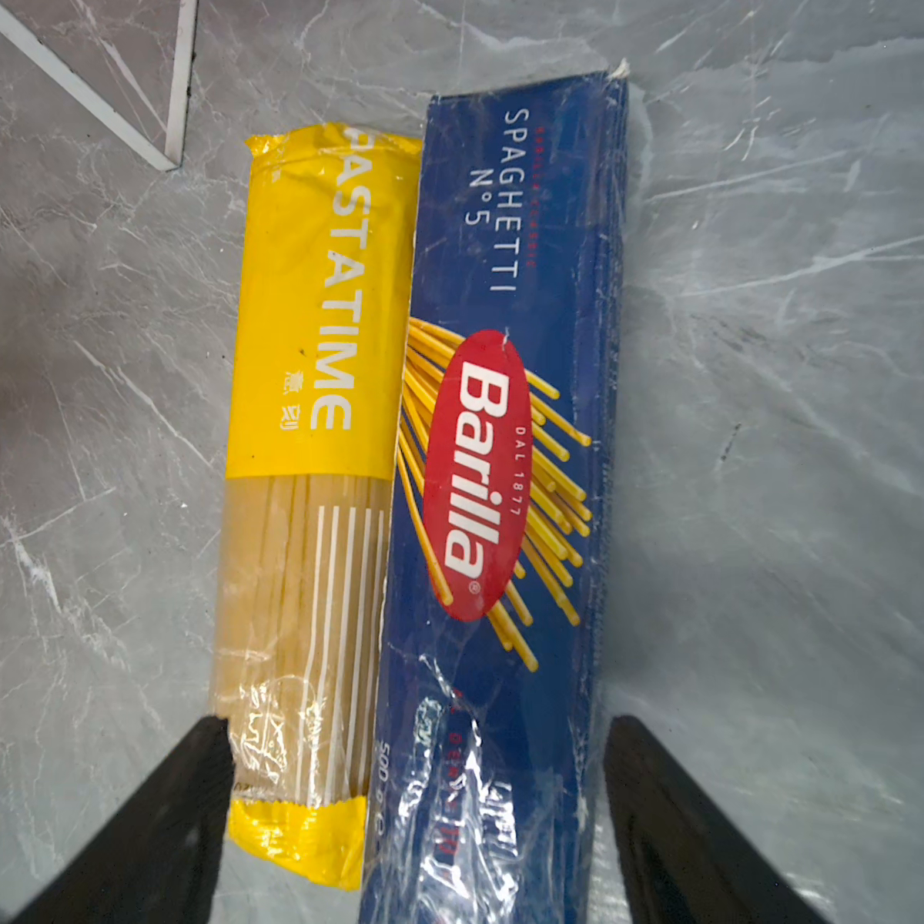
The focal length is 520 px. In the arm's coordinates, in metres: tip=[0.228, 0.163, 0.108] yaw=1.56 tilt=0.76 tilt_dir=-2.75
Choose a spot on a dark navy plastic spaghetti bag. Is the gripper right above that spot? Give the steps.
Dark navy plastic spaghetti bag: pixel (487, 701)
Where the gripper would land: (489, 683)
Offset right in the image ≈ -0.001 m
Offset up in the image ≈ -0.004 m
Image right, in the arm's axes = (cos(yaw), sin(yaw)) = (cos(1.56), sin(1.56)) = (0.011, 1.000)
Image up, in the arm's axes = (-sin(yaw), cos(yaw)) = (-1.000, 0.011)
Move = offset right × image right + offset up × image up = -0.001 × (0.011, 1.000) + (-0.004) × (-1.000, 0.011) = (0.004, -0.001) m
Target = tip + move = (0.228, 0.163) + (0.004, -0.001) = (0.232, 0.162) m
Distance to move = √(0.004² + (-0.001)²) = 0.004 m
Lined up (within 0.02 m)? 0.004 < 0.02, so yes
